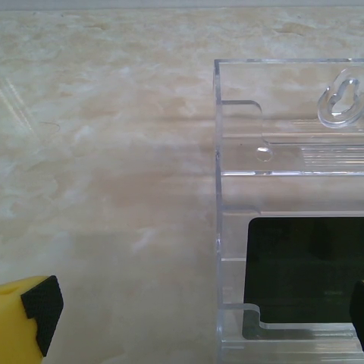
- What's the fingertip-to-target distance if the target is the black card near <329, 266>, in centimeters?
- I'd put it at 4.5 centimeters.
